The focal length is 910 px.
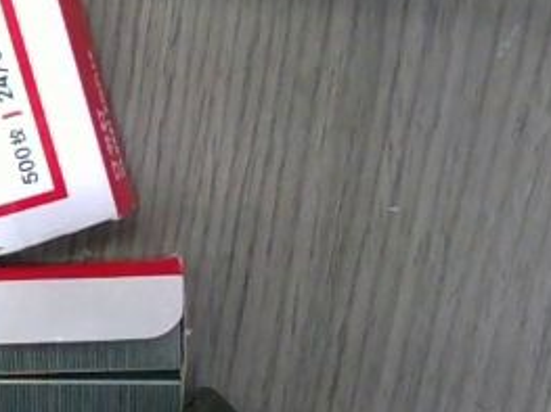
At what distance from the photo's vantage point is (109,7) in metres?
0.14

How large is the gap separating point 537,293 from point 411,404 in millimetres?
27

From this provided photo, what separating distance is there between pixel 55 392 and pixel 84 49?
51mm

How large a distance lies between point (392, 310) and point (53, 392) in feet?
0.18

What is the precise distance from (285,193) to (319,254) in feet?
0.04

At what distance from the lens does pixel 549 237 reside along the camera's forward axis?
0.510 ft

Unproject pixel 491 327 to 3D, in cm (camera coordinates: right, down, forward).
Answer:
(3.4, 2.0, 15.6)

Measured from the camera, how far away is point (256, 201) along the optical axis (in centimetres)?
14.5

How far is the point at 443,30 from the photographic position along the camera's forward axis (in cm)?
14.7

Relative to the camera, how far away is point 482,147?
0.15m

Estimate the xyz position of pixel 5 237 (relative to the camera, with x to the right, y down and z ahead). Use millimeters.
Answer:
(-39, 4, 127)

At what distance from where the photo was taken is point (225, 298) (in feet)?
0.48

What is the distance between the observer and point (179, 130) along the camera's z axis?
141mm

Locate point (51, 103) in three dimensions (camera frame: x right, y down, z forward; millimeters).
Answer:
(-31, -14, 124)

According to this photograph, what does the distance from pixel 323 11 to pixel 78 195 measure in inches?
1.82

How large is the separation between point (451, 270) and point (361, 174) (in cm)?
2.2

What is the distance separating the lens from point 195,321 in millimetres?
147

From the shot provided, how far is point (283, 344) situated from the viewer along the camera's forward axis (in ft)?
0.49
